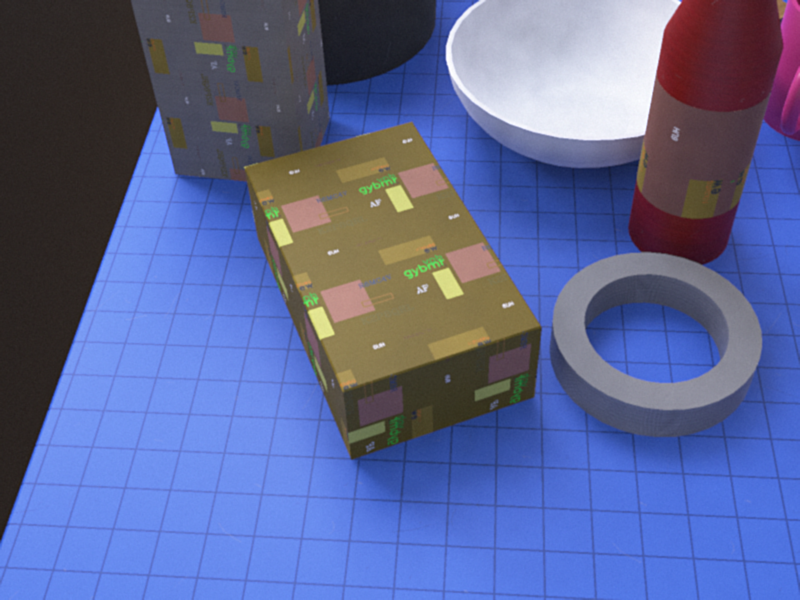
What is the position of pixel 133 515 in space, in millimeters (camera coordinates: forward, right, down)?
(523, -132, 107)

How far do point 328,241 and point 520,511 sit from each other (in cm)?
17.2

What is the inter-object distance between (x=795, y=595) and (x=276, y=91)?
0.389 metres

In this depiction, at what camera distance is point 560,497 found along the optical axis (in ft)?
1.712

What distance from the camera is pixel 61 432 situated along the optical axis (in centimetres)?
55.7

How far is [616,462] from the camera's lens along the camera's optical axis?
534 mm

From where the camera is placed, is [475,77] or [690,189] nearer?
[690,189]

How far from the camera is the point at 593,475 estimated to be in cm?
53.0

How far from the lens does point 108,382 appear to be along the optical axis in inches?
22.78

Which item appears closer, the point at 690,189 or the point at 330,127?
the point at 690,189

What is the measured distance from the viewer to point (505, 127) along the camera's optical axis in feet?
2.077

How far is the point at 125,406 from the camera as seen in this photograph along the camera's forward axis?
0.567m

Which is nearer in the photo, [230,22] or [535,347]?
[535,347]

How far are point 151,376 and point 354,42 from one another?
284mm

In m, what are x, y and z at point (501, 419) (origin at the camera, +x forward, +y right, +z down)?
(0.554, 0.053, 0.063)

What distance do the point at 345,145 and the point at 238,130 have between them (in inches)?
3.13

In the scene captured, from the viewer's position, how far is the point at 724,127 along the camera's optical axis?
1.784ft
